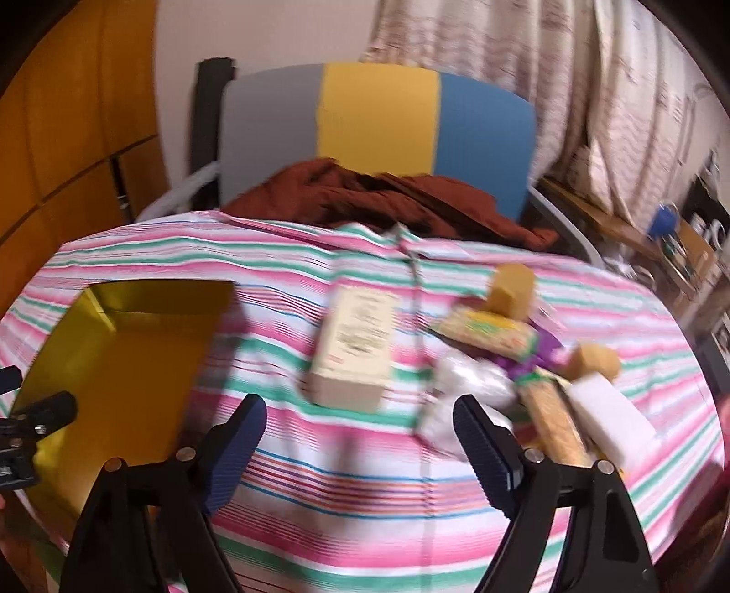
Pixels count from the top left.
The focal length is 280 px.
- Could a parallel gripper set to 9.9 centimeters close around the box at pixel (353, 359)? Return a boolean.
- True
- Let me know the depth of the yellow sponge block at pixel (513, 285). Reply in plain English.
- Approximately 25.2 centimeters.
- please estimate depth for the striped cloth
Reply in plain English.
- I'd estimate 16.4 centimeters.
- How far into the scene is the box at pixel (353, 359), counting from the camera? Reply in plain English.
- 19.4 centimeters from the camera.
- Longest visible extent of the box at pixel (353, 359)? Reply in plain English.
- Maybe 10.3 centimeters.
